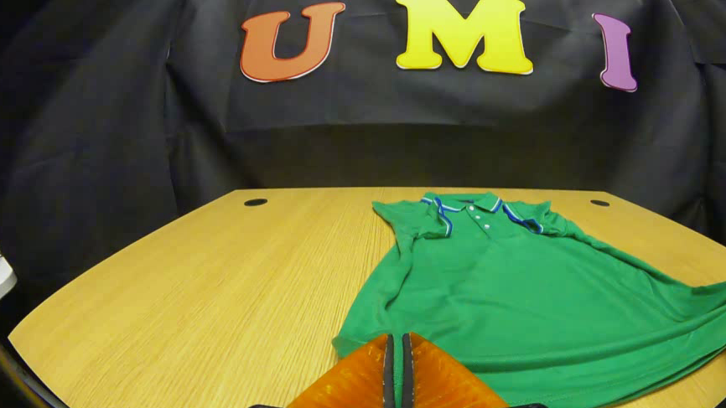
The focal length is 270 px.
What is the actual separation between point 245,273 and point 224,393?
18.2cm

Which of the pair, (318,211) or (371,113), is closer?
(318,211)

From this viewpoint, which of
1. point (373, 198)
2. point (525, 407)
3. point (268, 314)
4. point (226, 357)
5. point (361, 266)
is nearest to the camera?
point (525, 407)

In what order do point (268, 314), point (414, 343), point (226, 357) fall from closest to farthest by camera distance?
point (414, 343) → point (226, 357) → point (268, 314)

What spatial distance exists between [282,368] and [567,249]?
377 mm

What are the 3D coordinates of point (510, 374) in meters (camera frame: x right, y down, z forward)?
(0.098, 0.132, 0.128)

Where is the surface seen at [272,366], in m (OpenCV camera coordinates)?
(-0.075, 0.135, 0.162)

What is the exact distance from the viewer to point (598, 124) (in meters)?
0.50

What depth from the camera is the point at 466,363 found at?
0.463ft

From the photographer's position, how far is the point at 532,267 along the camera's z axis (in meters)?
0.26

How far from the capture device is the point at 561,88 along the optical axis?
0.50 m

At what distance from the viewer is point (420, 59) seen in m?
0.58

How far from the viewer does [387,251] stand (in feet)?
1.12

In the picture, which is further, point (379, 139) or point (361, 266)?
point (379, 139)

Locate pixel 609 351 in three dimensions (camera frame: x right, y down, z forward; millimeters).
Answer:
(190, 126, 110)

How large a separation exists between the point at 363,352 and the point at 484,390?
0.06 m

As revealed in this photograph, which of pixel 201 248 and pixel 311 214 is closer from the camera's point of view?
pixel 201 248

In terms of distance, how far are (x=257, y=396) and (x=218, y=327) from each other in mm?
97

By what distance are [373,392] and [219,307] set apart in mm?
222

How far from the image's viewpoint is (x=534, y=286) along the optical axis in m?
0.23

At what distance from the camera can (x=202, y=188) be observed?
69.0cm

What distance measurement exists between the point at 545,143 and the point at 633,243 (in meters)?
0.39

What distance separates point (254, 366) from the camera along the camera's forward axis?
6.29 inches
